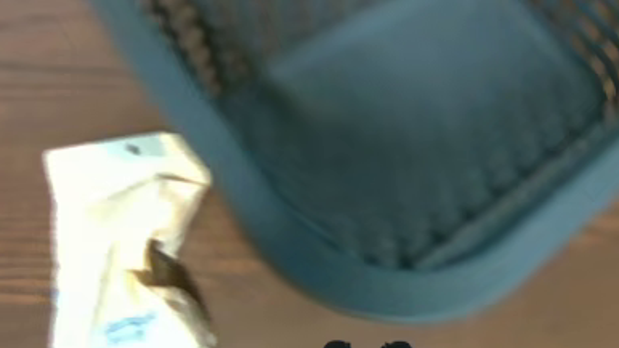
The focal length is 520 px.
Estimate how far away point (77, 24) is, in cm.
52.0
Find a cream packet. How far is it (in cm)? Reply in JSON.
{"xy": [125, 271], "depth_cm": 38.8}
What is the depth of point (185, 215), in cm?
42.3
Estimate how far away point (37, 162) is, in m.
0.462
